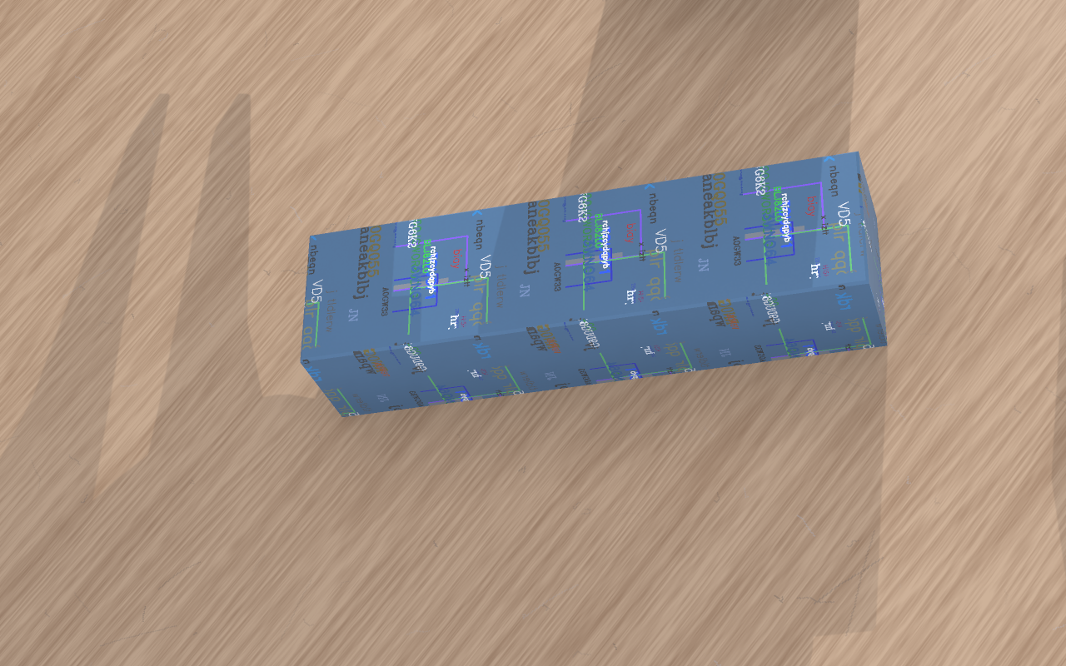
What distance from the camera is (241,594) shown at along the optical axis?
2.218ft

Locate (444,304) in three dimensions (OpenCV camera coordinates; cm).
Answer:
(-2.7, -0.9, 66.2)

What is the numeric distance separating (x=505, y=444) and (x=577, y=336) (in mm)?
47

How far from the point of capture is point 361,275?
26.62 inches

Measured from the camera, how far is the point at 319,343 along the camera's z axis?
66.8cm

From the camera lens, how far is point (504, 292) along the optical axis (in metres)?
0.657

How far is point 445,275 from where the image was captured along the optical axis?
667 millimetres

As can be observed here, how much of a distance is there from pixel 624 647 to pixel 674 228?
127 mm

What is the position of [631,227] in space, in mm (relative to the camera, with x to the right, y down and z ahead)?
(30, -32, 656)

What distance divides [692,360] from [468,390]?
0.073 m

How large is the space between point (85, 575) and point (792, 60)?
0.947ft

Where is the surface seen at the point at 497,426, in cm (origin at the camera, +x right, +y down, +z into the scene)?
(-1.1, 3.0, 68.0)

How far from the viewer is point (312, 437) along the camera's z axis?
2.291ft

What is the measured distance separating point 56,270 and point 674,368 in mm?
237

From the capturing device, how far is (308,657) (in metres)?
0.658

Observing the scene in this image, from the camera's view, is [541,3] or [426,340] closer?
[426,340]

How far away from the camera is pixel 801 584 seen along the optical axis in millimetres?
624

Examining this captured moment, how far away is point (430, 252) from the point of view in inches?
26.49

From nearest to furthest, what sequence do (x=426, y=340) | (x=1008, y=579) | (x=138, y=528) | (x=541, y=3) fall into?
(x=1008, y=579)
(x=426, y=340)
(x=138, y=528)
(x=541, y=3)

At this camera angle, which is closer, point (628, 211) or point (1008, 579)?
point (1008, 579)

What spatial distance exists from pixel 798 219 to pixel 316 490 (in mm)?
177

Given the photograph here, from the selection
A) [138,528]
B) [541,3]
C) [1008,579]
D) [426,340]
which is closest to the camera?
[1008,579]
